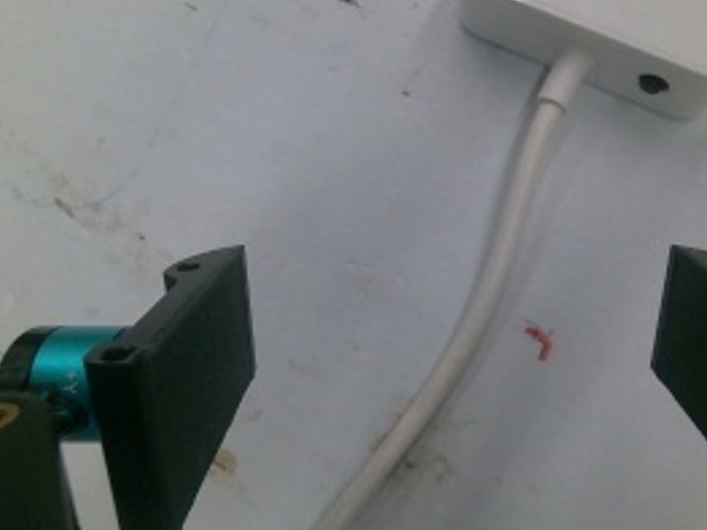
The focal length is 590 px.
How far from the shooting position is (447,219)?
18.9 centimetres

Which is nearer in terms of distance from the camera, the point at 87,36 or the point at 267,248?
the point at 267,248

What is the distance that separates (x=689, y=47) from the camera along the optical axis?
15.2 centimetres

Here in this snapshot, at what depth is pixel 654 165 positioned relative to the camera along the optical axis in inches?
6.95

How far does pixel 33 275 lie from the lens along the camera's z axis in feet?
0.719

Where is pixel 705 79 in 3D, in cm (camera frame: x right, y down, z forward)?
(9.6, -5.1, 15.1)

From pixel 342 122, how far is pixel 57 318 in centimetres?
12.2

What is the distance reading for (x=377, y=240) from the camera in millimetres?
193

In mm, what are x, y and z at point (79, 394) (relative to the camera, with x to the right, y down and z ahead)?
(-36, 17, 80)

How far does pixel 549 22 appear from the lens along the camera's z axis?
6.51 inches

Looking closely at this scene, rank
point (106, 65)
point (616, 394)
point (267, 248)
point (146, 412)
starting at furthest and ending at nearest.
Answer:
point (106, 65), point (267, 248), point (616, 394), point (146, 412)

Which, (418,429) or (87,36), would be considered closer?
(418,429)

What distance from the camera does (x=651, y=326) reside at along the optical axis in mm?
170

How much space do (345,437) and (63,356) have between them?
11.8cm

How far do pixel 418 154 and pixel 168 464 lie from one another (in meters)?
0.140

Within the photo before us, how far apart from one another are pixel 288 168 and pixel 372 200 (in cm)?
3.2

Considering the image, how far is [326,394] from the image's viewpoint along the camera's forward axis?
0.189 m
